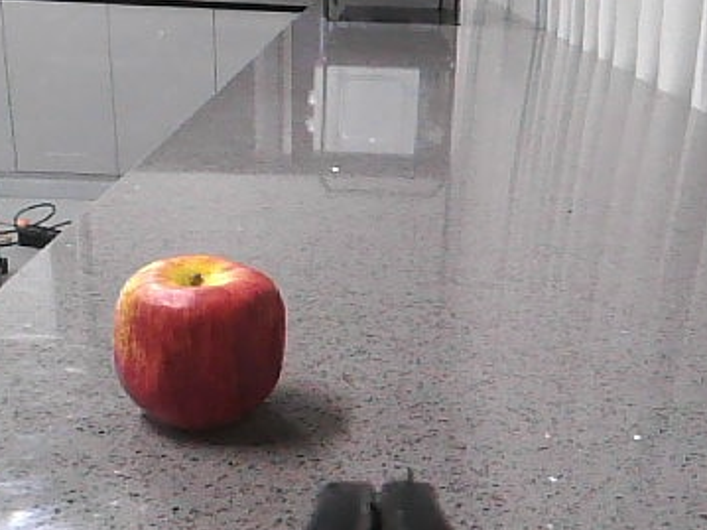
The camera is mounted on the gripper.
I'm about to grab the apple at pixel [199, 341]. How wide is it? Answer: Approximately 6.9 cm
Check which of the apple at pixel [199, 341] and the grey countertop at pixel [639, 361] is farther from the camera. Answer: The grey countertop
